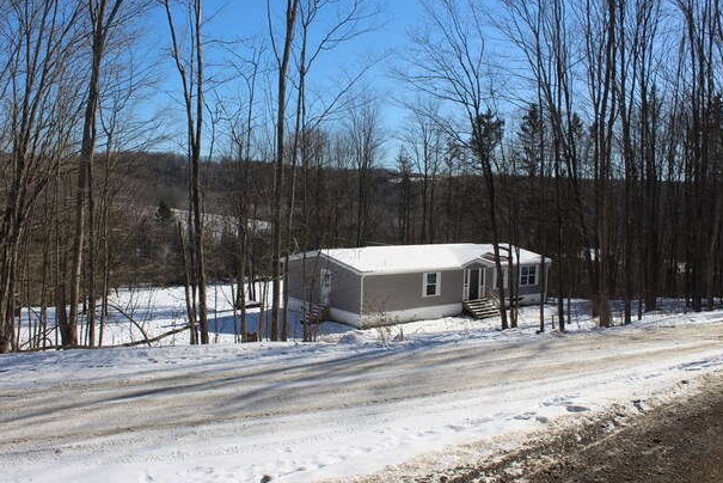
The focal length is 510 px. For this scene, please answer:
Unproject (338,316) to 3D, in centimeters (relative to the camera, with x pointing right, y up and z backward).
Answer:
(-100, -329, -2239)

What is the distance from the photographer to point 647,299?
893 inches

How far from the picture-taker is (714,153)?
2049 centimetres

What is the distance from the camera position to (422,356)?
276 inches

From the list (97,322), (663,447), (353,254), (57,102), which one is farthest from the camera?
(353,254)

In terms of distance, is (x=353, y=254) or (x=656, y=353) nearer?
(x=656, y=353)

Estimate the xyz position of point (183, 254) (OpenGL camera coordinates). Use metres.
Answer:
(-4.42, -0.31, -12.58)

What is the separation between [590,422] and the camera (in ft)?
14.4

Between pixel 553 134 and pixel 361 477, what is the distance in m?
12.5

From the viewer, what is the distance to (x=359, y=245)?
3338 cm

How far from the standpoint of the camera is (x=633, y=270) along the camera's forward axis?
30.7 meters

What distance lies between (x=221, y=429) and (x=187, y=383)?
1.45 meters

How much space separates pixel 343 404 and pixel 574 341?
4821mm

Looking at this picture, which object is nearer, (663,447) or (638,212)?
(663,447)

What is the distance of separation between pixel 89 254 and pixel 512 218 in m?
13.2

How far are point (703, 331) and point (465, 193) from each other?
2853 cm

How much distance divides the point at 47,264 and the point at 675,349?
1456 cm

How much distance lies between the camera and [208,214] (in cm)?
2021

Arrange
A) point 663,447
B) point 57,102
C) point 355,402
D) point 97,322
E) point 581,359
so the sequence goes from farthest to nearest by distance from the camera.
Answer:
point 97,322
point 57,102
point 581,359
point 355,402
point 663,447

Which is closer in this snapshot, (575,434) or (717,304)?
(575,434)

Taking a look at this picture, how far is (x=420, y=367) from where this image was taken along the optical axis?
642 cm

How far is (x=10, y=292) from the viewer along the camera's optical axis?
28.6ft

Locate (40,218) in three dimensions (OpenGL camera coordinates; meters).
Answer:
(-7.42, 0.54, -11.68)
